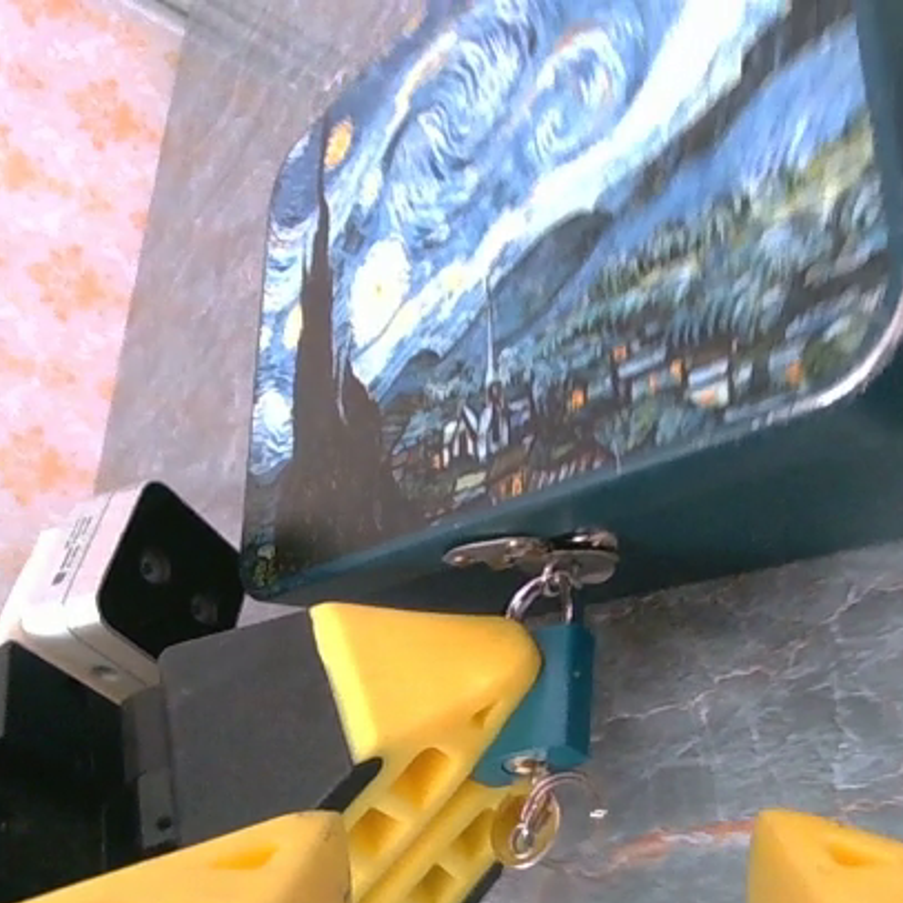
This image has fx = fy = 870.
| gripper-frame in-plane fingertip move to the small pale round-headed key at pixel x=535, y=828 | 0.002 m left and 0.052 m down |
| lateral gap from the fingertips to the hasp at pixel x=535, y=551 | 0.002 m left |
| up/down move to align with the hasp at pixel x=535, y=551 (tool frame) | 0.002 m up |
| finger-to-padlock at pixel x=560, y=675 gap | 0.063 m |
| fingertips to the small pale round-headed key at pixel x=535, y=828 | 0.076 m |
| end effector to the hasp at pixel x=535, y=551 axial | 0.066 m |
